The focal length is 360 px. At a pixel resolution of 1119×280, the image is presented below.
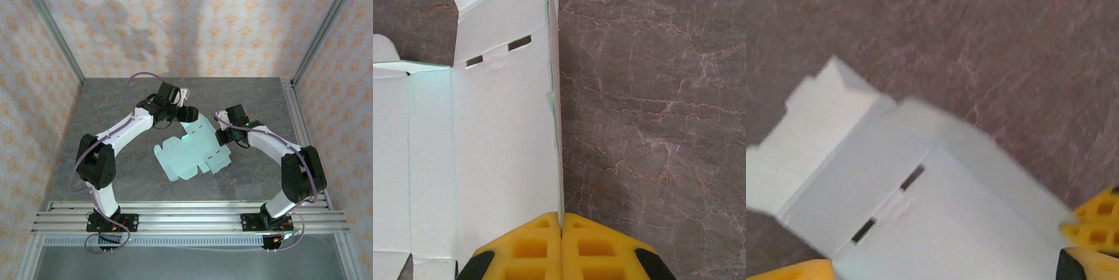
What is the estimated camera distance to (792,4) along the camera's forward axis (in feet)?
0.853

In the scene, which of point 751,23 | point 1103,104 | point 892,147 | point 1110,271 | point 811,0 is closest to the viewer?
point 1110,271

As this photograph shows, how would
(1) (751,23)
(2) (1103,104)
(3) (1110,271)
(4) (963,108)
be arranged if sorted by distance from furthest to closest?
(2) (1103,104) → (4) (963,108) → (1) (751,23) → (3) (1110,271)

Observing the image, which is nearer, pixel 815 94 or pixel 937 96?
pixel 815 94

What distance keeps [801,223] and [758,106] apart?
8.5 centimetres

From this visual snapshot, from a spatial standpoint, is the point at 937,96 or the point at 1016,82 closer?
the point at 937,96

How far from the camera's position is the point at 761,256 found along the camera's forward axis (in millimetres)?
223

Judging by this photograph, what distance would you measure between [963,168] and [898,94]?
0.094m

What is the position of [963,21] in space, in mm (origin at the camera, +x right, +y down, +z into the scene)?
(28, -108, 321)

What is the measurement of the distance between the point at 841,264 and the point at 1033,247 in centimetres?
13.0

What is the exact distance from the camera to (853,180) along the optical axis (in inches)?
8.28

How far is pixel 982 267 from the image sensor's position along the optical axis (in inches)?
9.67

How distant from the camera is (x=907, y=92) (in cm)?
28.5

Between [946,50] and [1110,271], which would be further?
[946,50]

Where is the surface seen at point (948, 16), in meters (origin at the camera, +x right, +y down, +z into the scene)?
(0.015, -0.110, 0.316)

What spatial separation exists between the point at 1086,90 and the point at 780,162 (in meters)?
0.308

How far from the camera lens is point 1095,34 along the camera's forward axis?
394 millimetres

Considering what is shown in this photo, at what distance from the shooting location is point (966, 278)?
0.804ft

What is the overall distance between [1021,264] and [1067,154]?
0.450ft

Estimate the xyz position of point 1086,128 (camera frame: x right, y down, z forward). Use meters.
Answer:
(0.158, -0.012, 0.360)

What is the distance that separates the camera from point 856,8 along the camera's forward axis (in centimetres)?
28.0

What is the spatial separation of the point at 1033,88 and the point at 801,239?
240 mm

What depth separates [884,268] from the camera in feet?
0.756
